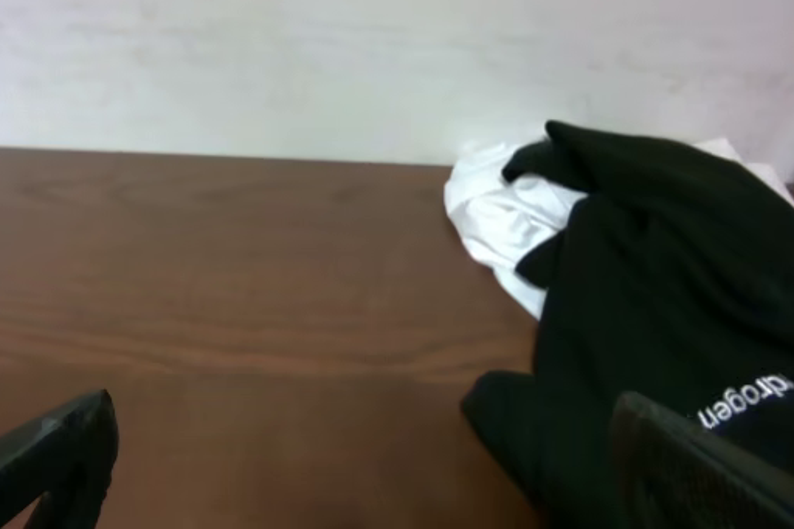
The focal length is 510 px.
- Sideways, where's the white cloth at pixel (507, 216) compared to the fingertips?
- right: 132 mm
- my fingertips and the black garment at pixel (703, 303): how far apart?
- ~307 mm
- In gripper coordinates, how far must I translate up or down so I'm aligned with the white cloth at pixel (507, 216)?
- down: 93 mm
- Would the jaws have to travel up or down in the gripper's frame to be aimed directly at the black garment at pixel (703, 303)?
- down
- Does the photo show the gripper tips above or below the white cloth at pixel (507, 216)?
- below
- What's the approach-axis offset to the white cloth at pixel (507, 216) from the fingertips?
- ~357 mm
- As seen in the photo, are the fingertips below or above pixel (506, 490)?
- above
